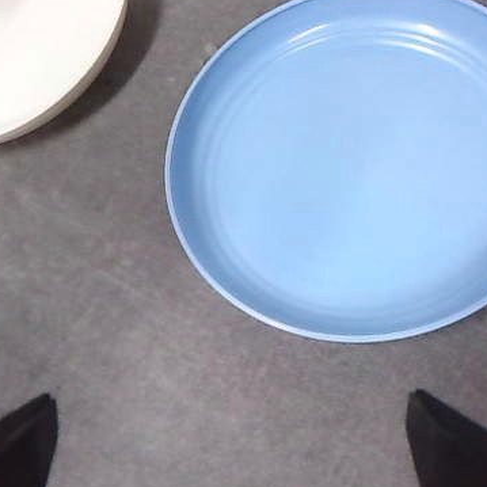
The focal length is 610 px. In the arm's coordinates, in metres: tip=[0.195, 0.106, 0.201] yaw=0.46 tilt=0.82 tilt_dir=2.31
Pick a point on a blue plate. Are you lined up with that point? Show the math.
Blue plate: pixel (373, 148)
Going straight down, the gripper lands at: (337, 480)
Offset right in the picture ~ 0.031 m
Offset up in the picture ~ 0.166 m
Picture right, in the arm's axes = (cos(yaw), sin(yaw)) = (cos(0.46), sin(0.46)) = (0.896, 0.444)
Picture up, in the arm's axes = (-sin(yaw), cos(yaw)) = (-0.444, 0.896)
Move = offset right * picture right + offset up * picture up = 0.031 * (0.896, 0.444) + 0.166 * (-0.444, 0.896) = (-0.046, 0.163) m
New position = tip + move = (0.195, 0.106) + (-0.046, 0.163) = (0.149, 0.269) m
Length of the move = sqrt((-0.046)**2 + 0.163**2) = 0.169 m
Lined up (within 0.02 m)? 0.169 >= 0.02, so no
